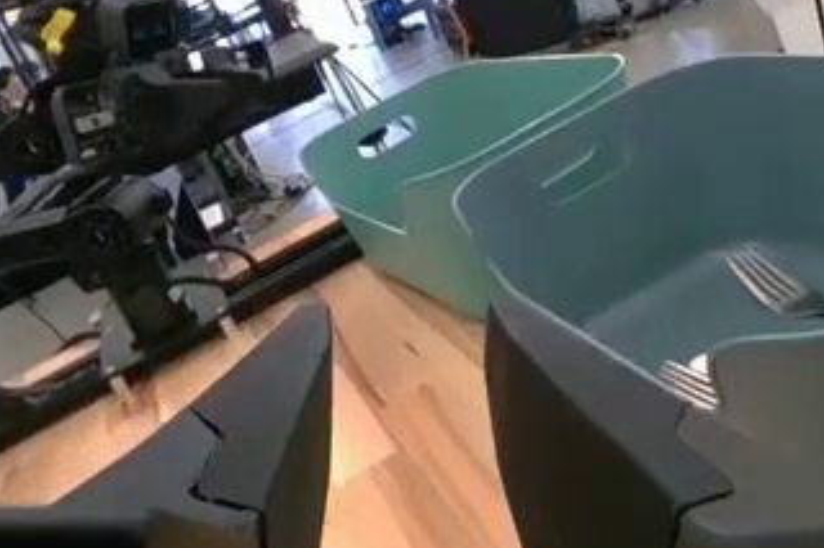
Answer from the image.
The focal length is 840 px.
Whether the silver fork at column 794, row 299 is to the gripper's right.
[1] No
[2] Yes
[2]
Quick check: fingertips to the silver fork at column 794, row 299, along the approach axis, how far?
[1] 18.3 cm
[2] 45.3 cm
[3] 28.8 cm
[3]
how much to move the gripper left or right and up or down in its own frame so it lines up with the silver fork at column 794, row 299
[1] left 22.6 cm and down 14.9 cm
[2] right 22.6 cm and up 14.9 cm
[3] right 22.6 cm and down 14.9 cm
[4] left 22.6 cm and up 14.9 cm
[3]
